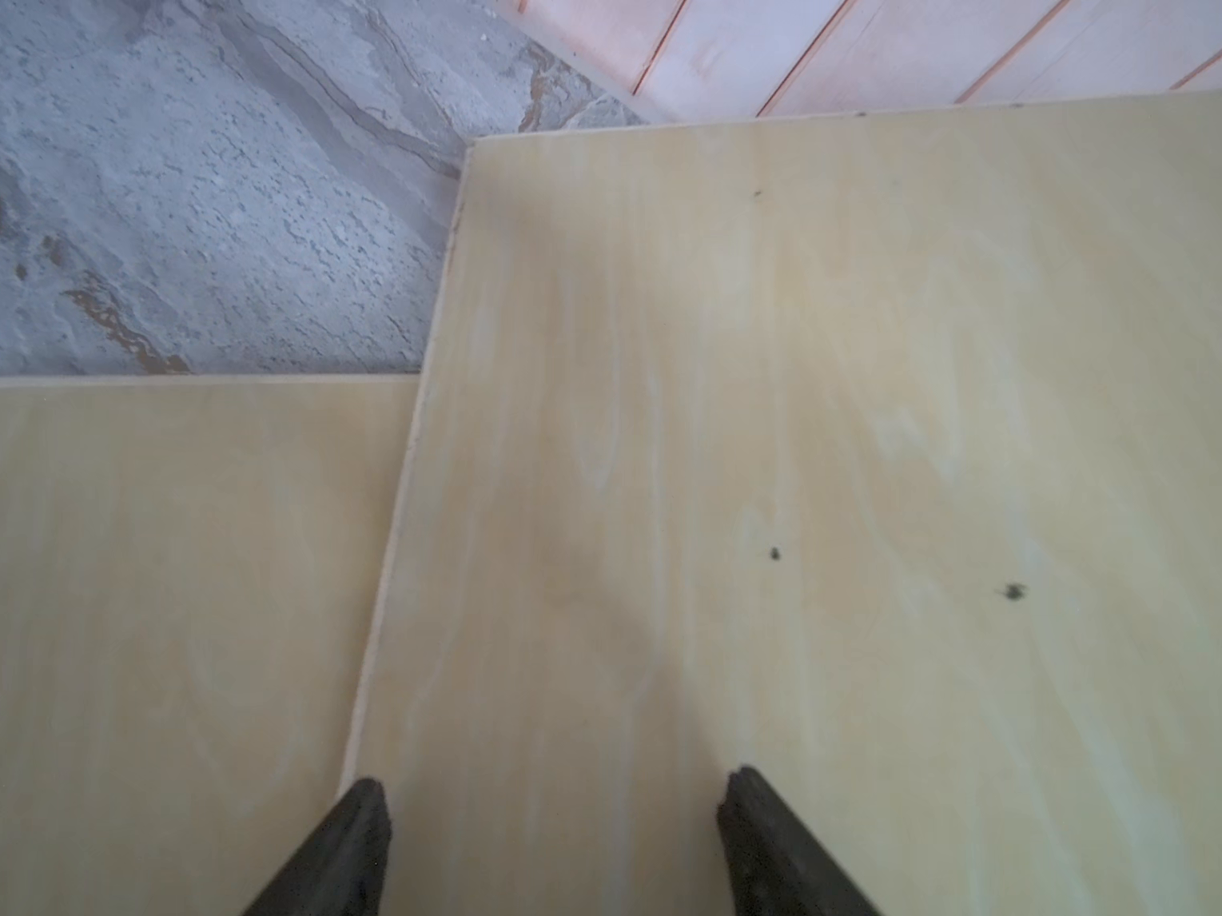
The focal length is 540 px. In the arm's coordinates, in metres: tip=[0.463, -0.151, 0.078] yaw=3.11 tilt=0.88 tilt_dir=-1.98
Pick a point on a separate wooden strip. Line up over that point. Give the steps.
Separate wooden strip: at (902, 54)
Going straight down, the gripper lands at: (556, 794)
Gap right in the picture ≈ 0.173 m
Gap up in the picture ≈ 0.271 m
Picture right, in the arm's axes = (cos(yaw), sin(yaw)) = (cos(3.11), sin(3.11)) = (-1.000, 0.032)
Picture up, in the arm's axes = (-sin(yaw), cos(yaw)) = (-0.032, -1.000)
Move = gap right × picture right + gap up × picture up = 0.173 × (-1.000, 0.032) + 0.271 × (-0.032, -1.000) = (-0.182, -0.265) m
Goal = tip + move = (0.463, -0.151) + (-0.182, -0.265) = (0.281, -0.416) m
Distance to move = √((-0.182)² + (-0.265)²) = 0.321 m
Already lined up (within 0.02 m)? 0.321 ≥ 0.02, so no
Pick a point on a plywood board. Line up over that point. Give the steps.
Plywood board: at (950, 351)
Going straight down, the gripper lands at: (556, 794)
Gap right in the picture ≈ 0.089 m
Gap up in the picture ≈ 0.088 m
Picture right, in the arm's axes = (cos(yaw), sin(yaw)) = (cos(3.11), sin(3.11)) = (-1.000, 0.032)
Picture up, in the arm's axes = (-sin(yaw), cos(yaw)) = (-0.032, -1.000)
Move = gap right × picture right + gap up × picture up = 0.089 × (-1.000, 0.032) + 0.088 × (-0.032, -1.000) = (-0.092, -0.085) m
Goal = tip + move = (0.463, -0.151) + (-0.092, -0.085) = (0.371, -0.236) m
Distance to move = √((-0.092)² + (-0.085)²) = 0.125 m
Already lined up (within 0.02 m)? 0.125 ≥ 0.02, so no
